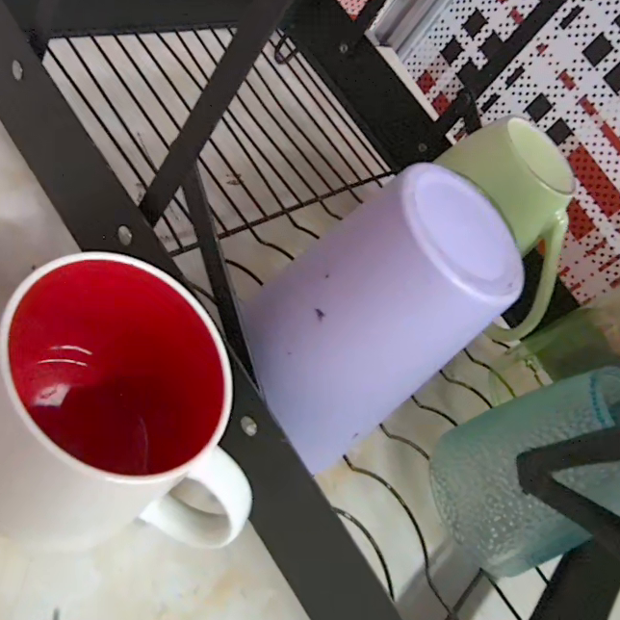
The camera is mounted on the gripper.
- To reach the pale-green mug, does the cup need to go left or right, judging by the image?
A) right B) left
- A) right
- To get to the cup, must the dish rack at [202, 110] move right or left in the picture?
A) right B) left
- A) right
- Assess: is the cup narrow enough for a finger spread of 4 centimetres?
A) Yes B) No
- B) No
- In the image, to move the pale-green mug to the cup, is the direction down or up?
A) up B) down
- B) down
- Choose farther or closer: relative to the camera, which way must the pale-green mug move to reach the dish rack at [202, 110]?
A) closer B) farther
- A) closer
